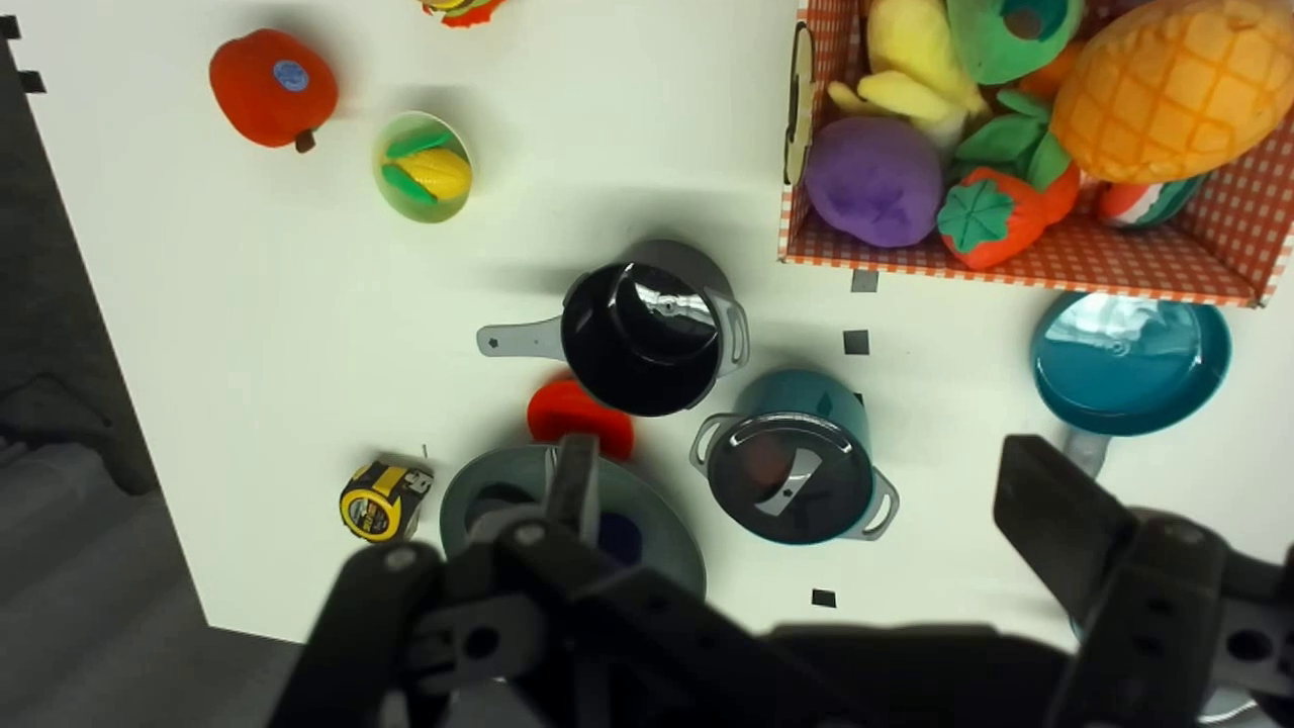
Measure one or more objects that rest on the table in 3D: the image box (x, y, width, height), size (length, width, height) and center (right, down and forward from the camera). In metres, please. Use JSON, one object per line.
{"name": "teal pot with lid", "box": [689, 369, 211, 176], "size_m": [0.176, 0.112, 0.094], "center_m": [0.128, 0.072, 0.549]}
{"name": "cup with toy corn", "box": [372, 111, 100, 112], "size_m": [0.075, 0.072, 0.053], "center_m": [-0.159, -0.146, 0.547]}

